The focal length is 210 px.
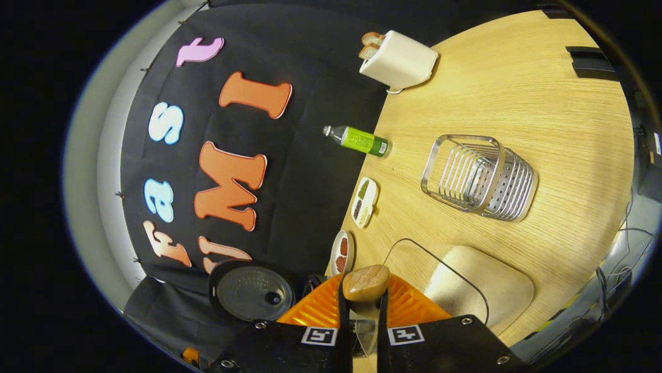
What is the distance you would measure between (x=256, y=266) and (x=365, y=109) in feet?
2.17

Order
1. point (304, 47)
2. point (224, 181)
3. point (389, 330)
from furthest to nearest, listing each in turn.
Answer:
point (224, 181) > point (304, 47) > point (389, 330)

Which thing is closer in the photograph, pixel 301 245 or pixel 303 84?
pixel 303 84

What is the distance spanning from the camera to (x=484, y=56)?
18.8cm

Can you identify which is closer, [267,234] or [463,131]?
[463,131]

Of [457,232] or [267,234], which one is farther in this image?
[267,234]

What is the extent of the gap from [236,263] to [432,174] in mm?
455

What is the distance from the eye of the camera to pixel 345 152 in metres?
0.73

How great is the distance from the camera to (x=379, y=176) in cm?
54.5

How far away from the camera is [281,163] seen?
0.73 m

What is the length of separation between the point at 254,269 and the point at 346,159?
1.707ft

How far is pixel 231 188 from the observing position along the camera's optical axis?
73.7cm

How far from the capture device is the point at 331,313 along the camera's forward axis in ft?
0.29

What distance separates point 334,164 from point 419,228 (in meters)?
0.48

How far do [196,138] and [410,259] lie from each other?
2.770 feet

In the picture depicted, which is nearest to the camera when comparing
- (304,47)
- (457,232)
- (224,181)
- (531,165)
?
(531,165)

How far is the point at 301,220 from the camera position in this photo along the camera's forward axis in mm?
805

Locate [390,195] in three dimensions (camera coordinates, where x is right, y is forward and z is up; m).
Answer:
(0.136, 0.448, -0.024)

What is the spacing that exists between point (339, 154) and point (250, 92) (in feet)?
1.43

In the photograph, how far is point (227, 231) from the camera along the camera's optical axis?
79.5 cm

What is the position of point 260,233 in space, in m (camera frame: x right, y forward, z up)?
(-0.308, 0.810, -0.226)

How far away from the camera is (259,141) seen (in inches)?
27.38

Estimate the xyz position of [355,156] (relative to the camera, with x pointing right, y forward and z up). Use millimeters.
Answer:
(90, 738, 126)
